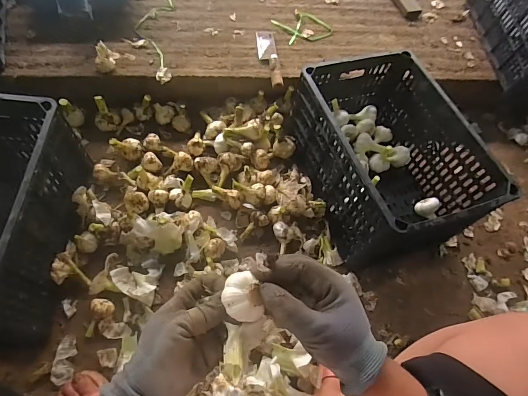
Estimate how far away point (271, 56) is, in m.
0.888
